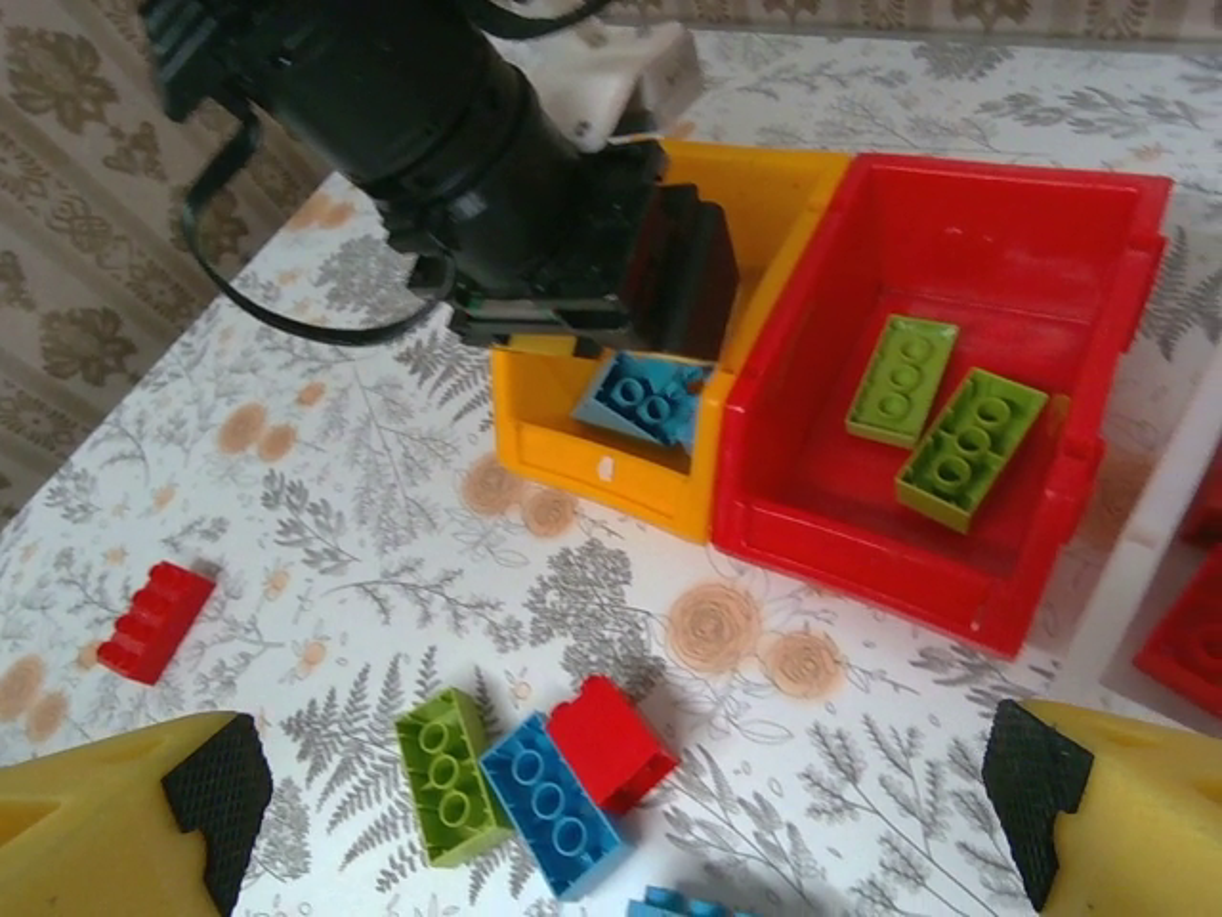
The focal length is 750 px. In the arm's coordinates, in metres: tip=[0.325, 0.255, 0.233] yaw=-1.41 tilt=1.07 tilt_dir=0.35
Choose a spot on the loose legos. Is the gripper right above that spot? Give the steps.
Loose legos: pixel (545, 774)
Where the gripper would land: (824, 880)
Error right in the picture ≈ -0.100 m
Error up in the picture ≈ 0.041 m
Picture right, in the arm's axes = (cos(yaw), sin(yaw)) = (cos(-1.41), sin(-1.41)) = (0.160, -0.987)
Picture up, in the arm's axes = (-sin(yaw), cos(yaw)) = (0.987, 0.160)
Move = error right · picture right + error up · picture up = -0.100 · (0.160, -0.987) + 0.041 · (0.987, 0.160) = (0.024, 0.105) m
Goal = tip + move = (0.325, 0.255) + (0.024, 0.105) = (0.349, 0.360) m
Length of the move = √(0.024² + 0.105²) = 0.108 m
Lined up (within 0.02 m)? 0.108 ≥ 0.02, so no
